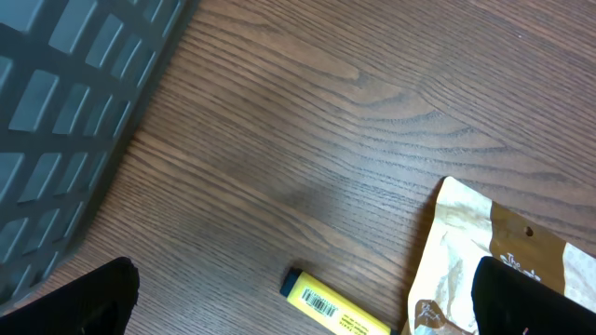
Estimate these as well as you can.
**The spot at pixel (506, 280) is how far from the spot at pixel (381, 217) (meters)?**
0.166

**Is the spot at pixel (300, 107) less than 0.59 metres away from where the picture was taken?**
yes

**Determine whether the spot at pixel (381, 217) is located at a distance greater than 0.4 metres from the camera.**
no

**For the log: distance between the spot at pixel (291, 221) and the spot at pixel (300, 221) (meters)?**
0.007

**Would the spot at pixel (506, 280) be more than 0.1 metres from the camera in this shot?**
no

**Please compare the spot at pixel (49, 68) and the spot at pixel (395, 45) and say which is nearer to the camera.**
spot at pixel (49, 68)

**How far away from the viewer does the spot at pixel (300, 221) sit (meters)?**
0.240

